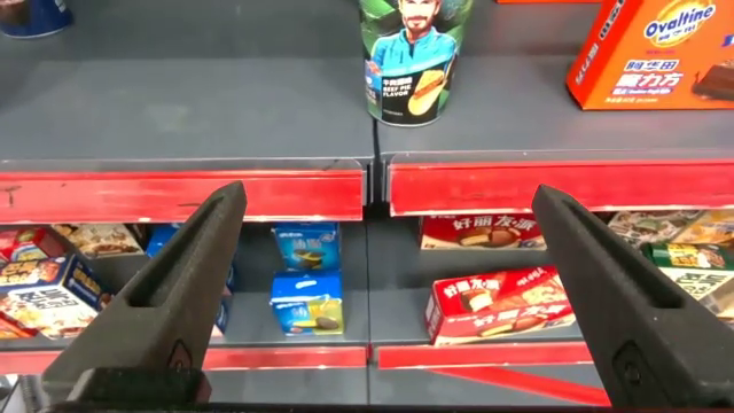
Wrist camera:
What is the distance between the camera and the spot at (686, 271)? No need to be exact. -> The camera sees the spot at (686, 271) at a depth of 0.50 metres.
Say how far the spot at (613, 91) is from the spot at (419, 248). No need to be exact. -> Measured point to point, the spot at (613, 91) and the spot at (419, 248) are 0.44 metres apart.
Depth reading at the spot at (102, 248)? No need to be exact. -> The picture puts the spot at (102, 248) at a depth of 0.64 metres.
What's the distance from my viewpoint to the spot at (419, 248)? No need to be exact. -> The estimated depth of the spot at (419, 248) from the camera is 0.68 metres.
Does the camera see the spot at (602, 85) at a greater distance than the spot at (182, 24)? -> Nope
